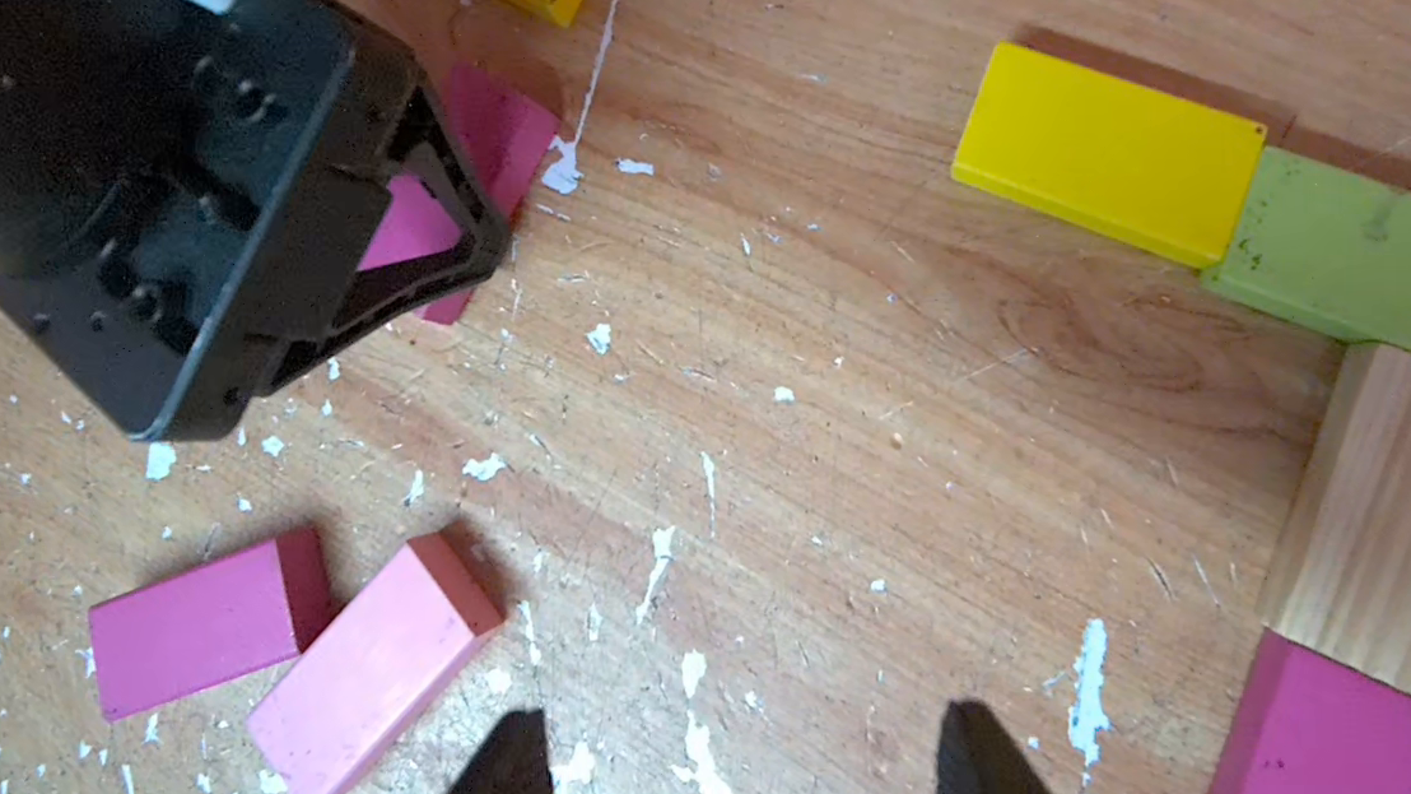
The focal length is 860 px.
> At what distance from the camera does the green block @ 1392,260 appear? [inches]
around 7.0 inches
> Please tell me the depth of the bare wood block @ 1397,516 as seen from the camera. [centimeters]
around 17.4 centimeters
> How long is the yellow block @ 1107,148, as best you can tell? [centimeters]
around 6.1 centimeters
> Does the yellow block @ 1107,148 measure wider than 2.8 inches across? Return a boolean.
false
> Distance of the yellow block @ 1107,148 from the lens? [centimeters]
around 19.3 centimeters
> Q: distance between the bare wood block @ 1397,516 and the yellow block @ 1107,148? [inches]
around 3.6 inches
